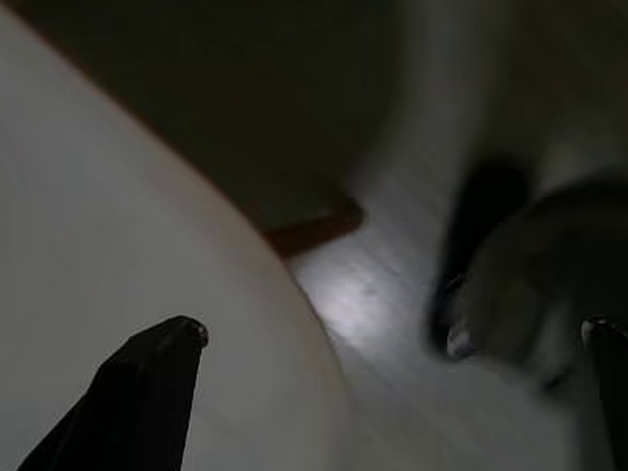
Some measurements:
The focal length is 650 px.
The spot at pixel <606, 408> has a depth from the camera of 0.10 m.
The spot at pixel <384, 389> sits 0.63 m from the camera.
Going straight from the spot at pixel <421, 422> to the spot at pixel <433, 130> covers 0.28 m.
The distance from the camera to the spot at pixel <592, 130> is 0.55 m.
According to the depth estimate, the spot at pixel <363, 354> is 0.63 m from the camera.
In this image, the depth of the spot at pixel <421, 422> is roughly 0.62 m.
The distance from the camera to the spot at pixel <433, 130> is 0.57 m.
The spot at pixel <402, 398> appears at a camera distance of 0.62 m.
